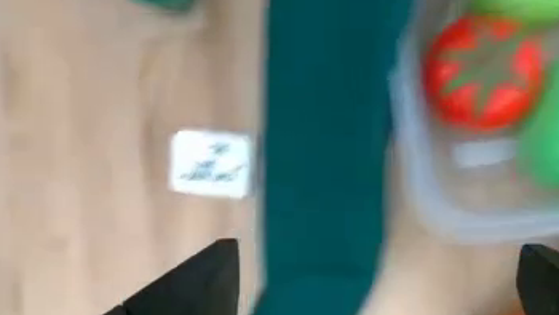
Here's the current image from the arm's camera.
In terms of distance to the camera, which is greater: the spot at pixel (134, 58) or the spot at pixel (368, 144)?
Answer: the spot at pixel (134, 58)
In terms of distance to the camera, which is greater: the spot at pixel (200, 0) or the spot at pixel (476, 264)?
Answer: the spot at pixel (200, 0)
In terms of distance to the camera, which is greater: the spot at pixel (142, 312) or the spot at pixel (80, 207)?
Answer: the spot at pixel (80, 207)
